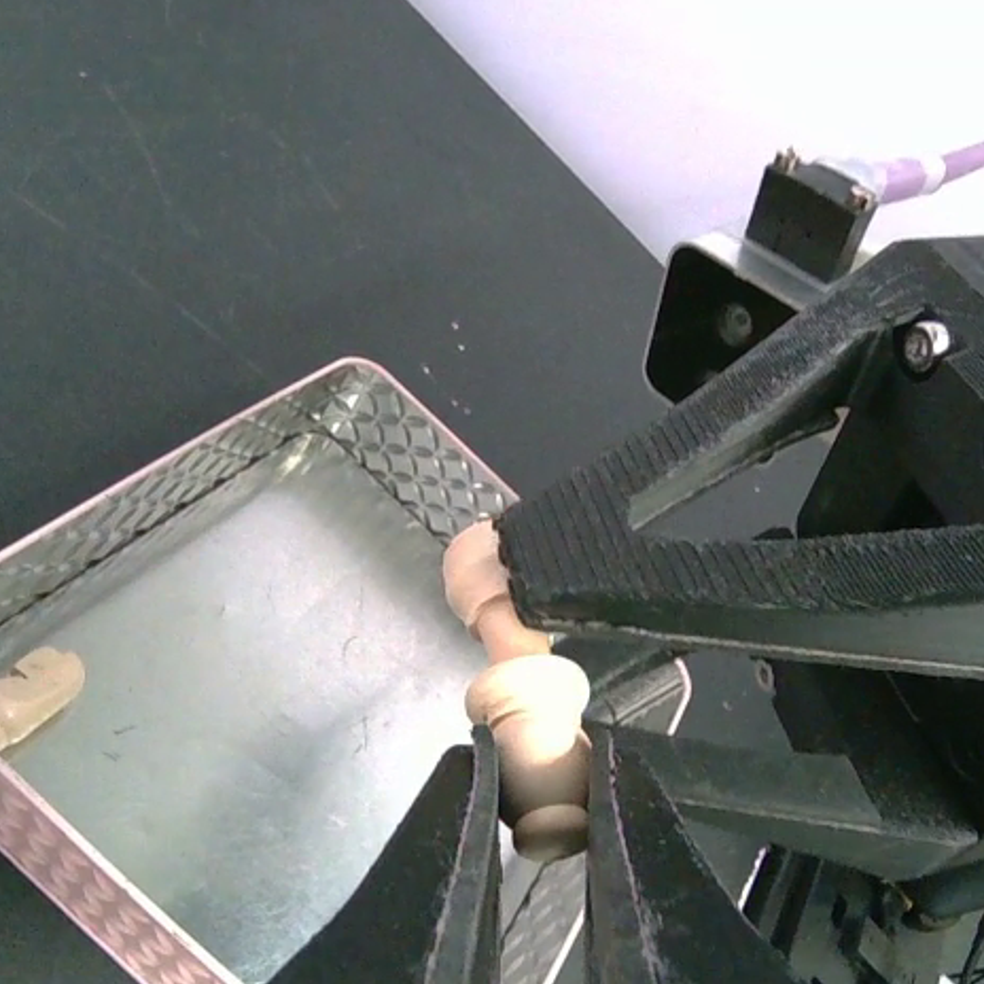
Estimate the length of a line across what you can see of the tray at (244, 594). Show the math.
True size ~ 17.7 cm
Edge pixels: (22, 868), (439, 425)
Apparent size = sqrt((439 - 22)**2 + (868 - 425)**2) = 608 px
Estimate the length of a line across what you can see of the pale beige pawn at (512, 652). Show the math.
True size ~ 3.9 cm
Edge pixels: (470, 529), (580, 852)
Apparent size = sqrt((580 - 470)**2 + (852 - 529)**2) = 341 px
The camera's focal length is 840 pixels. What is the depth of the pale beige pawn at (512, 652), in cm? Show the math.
Depth = focal length * true size / apparent size = 840 * 3.9 / 341 = 9.6 cm
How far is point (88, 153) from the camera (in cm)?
34.1
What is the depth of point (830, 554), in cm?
9.2
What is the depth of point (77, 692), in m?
0.22
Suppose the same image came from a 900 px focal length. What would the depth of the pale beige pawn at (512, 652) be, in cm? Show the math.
Depth = focal length * true size / apparent size = 900 * 3.9 / 341 = 10.3 cm
